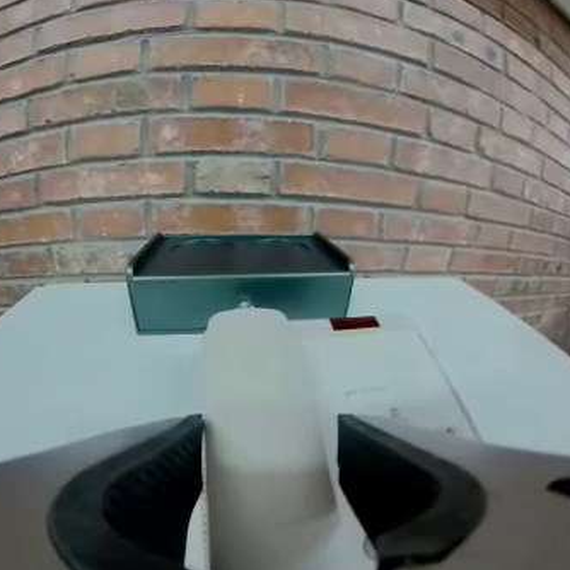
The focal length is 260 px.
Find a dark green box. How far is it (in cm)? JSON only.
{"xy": [238, 282], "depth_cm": 25.8}
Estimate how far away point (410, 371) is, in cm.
15.0
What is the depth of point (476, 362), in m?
0.25
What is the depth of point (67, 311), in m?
0.30
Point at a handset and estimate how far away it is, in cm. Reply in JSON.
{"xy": [261, 384], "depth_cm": 11.3}
